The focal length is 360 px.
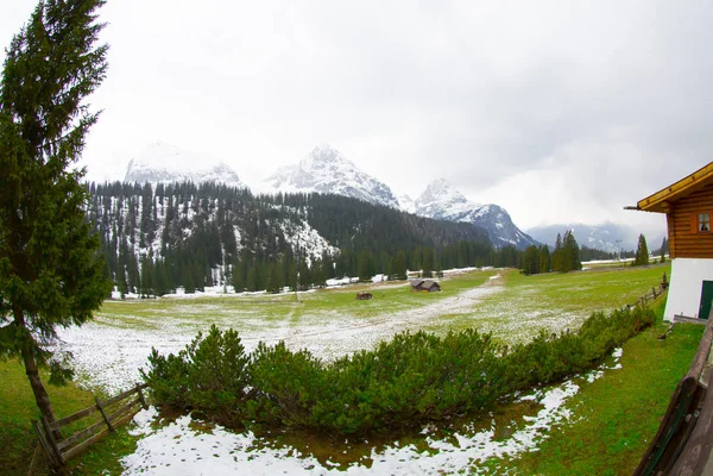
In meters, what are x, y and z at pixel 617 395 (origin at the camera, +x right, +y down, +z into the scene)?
(10.15, 6.13, 13.81)

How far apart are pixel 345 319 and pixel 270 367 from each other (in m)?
38.6

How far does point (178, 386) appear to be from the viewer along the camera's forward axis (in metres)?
16.0

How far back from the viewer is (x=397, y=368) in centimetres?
1555

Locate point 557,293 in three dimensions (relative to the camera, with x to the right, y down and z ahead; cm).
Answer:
(3261, 894, 5747)

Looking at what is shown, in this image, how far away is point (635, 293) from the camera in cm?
4397

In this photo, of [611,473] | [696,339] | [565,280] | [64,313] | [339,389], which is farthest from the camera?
[565,280]

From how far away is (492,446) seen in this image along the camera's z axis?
12.5 meters

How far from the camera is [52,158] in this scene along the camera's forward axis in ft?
38.2

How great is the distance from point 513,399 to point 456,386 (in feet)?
12.4

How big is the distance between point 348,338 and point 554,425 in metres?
26.5

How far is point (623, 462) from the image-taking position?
944 cm

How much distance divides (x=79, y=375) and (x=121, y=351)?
7158mm

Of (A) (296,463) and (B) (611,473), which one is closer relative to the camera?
(B) (611,473)

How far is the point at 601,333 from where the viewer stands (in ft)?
60.4

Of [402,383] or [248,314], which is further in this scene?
[248,314]

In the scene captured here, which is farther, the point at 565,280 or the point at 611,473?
the point at 565,280

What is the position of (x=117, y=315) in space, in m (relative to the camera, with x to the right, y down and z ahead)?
(-35.68, 11.60, 52.91)

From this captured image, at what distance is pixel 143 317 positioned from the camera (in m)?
53.9

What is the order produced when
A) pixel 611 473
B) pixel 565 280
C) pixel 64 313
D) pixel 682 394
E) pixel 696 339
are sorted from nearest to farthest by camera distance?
1. pixel 682 394
2. pixel 611 473
3. pixel 64 313
4. pixel 696 339
5. pixel 565 280

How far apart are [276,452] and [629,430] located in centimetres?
1196

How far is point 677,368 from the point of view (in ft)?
48.9

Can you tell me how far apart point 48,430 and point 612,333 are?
80.3 ft
